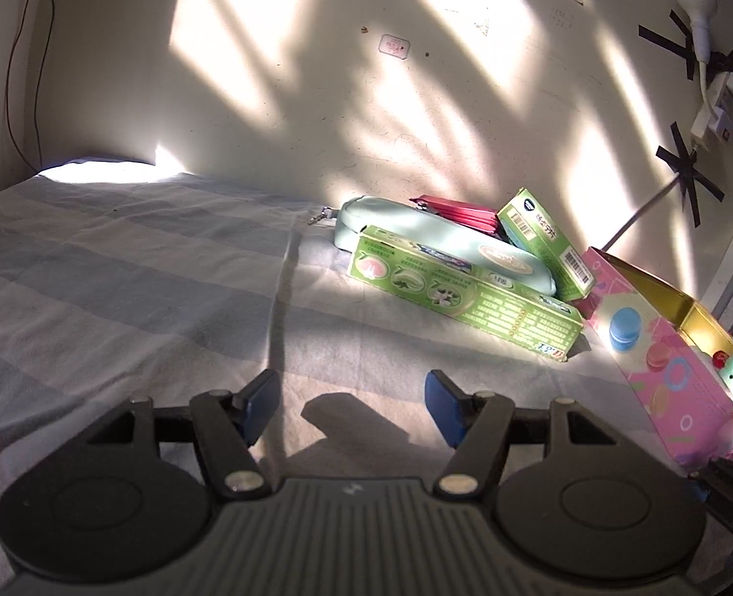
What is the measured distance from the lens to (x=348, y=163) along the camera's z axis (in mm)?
422

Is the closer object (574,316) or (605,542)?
(605,542)

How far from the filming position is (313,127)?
39.6 centimetres

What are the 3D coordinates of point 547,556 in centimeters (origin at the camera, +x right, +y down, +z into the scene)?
(2.9, 4.0, 4.0)

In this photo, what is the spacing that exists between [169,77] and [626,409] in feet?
2.011

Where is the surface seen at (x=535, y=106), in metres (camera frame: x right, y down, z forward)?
(0.214, -0.236, 0.371)

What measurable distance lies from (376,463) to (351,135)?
0.367 meters

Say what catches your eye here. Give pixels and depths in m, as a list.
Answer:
- bedsheet [117,281]: 0.203 m
- long green box [462,291]: 0.276 m

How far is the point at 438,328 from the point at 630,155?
0.417 meters

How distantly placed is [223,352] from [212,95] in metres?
0.351

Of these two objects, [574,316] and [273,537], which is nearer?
[273,537]

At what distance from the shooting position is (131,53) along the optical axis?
320 mm

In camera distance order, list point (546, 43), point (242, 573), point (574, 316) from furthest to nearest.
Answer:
point (546, 43)
point (574, 316)
point (242, 573)

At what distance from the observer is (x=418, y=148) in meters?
0.410

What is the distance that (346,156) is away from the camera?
1.370 feet

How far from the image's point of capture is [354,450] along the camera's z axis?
161mm

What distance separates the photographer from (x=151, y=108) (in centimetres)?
36.9

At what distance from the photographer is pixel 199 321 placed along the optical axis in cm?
19.8
